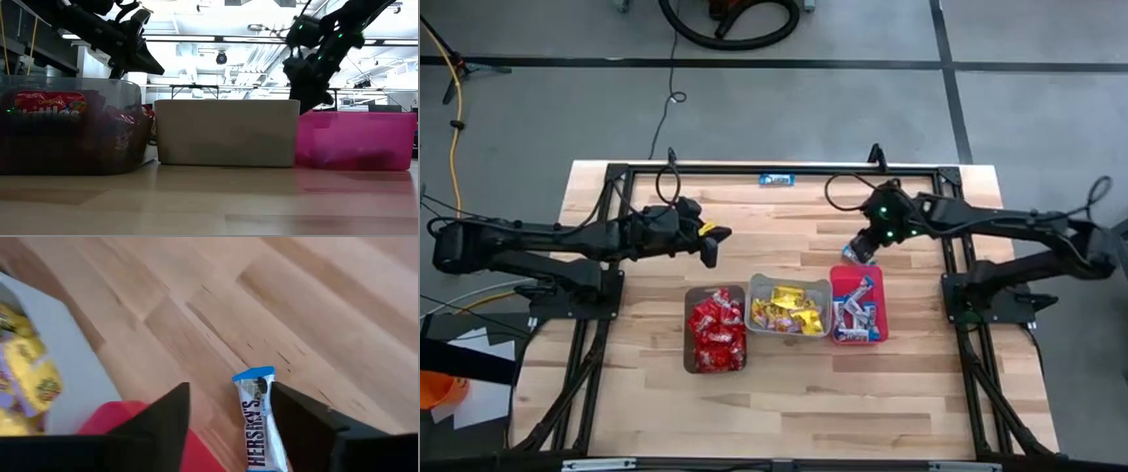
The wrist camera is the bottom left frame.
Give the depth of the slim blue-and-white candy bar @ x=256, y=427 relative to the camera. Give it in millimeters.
About 161 millimeters.
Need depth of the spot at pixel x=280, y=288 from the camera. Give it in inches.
Approximately 7.0 inches.
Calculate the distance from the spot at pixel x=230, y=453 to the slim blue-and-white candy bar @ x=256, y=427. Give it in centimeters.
The distance is about 3.6 centimeters.
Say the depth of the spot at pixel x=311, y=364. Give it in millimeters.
Around 166 millimeters.
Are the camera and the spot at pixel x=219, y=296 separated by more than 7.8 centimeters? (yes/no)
yes
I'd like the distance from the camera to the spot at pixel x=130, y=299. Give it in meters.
Roughly 0.223 meters from the viewpoint.
